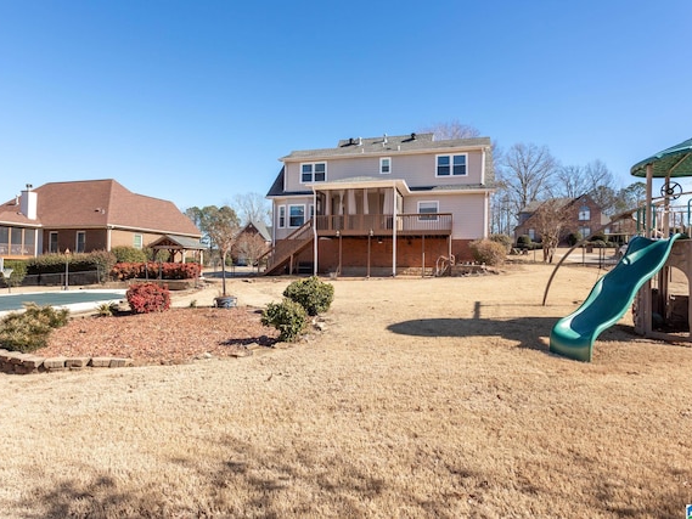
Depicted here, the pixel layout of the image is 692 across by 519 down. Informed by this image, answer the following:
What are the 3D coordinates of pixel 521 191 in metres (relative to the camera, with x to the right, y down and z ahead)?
(22.49, -8.76, 51.01)

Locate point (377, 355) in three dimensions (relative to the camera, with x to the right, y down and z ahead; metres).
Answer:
(0.49, 1.51, 6.17)

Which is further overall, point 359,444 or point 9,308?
point 9,308

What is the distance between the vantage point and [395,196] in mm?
21749

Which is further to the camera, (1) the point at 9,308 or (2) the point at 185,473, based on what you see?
(1) the point at 9,308

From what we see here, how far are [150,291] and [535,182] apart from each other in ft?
165

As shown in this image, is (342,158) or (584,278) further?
(342,158)

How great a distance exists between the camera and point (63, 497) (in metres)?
2.59

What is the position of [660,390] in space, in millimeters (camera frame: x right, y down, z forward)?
(3560, 1486, 4535)

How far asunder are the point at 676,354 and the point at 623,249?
4.39m

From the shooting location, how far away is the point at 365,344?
22.6 feet

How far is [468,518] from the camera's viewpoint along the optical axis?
240 cm

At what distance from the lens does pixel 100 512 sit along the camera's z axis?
96.8 inches

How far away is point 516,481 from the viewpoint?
276 cm

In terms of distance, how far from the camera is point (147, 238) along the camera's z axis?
3022 cm

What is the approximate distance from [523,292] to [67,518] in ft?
43.6

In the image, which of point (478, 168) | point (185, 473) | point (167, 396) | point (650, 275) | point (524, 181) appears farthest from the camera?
point (524, 181)

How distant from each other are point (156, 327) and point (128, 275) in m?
14.0

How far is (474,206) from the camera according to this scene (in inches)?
939

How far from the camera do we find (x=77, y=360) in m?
6.05

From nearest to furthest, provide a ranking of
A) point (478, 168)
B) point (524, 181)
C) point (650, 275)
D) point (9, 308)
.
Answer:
1. point (650, 275)
2. point (9, 308)
3. point (478, 168)
4. point (524, 181)

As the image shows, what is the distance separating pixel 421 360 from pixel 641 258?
503 centimetres

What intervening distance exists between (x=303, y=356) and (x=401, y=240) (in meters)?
18.7
